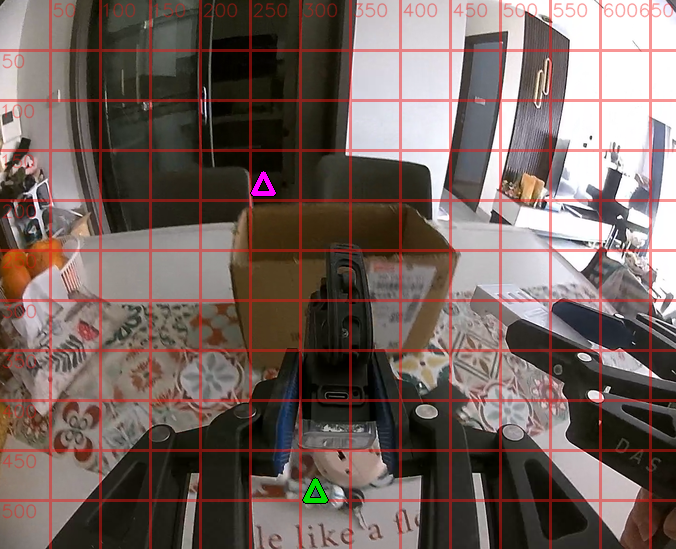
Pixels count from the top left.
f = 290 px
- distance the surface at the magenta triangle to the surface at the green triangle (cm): 319.0
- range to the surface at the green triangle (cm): 20.5
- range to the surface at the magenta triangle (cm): 304.3
